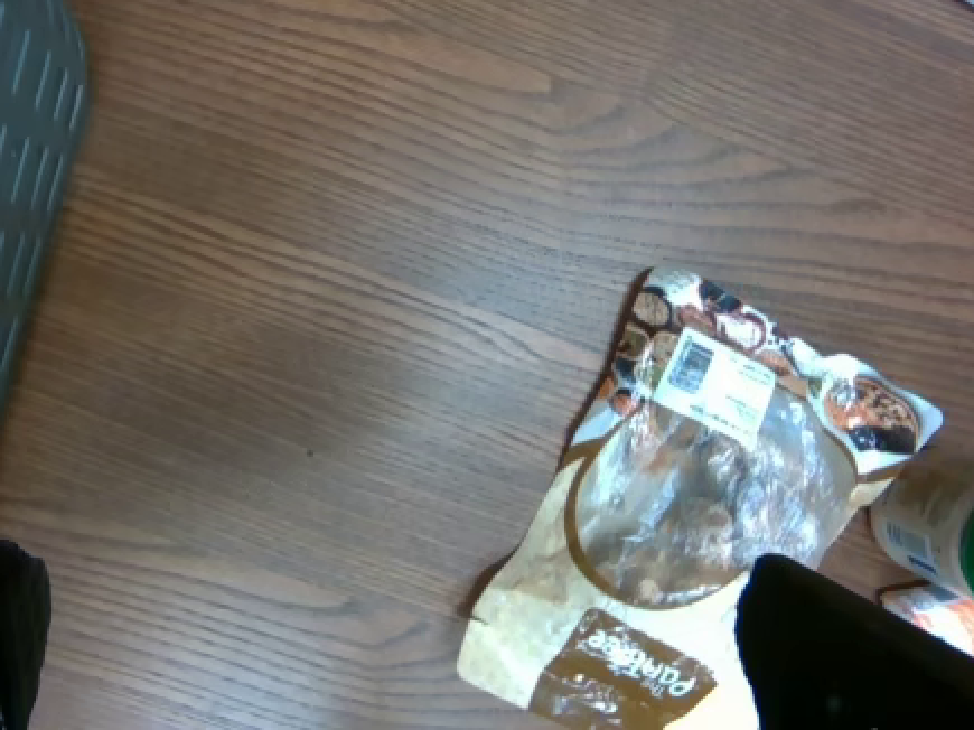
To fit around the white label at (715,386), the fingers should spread 4.8 centimeters.
